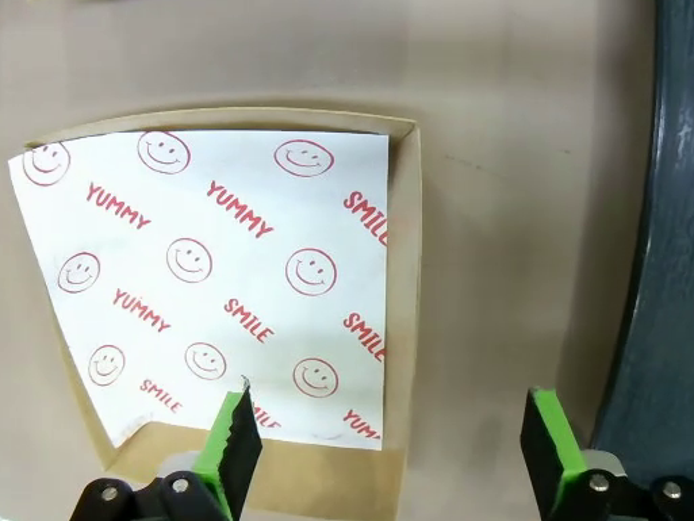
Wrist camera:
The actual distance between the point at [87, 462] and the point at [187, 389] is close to 0.102 m.
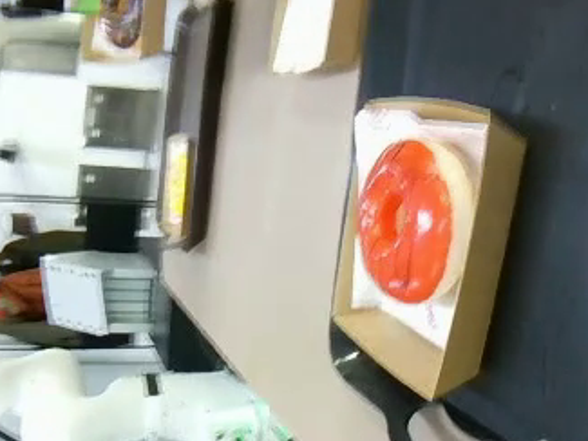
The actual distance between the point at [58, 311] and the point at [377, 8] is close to 1.971 m.
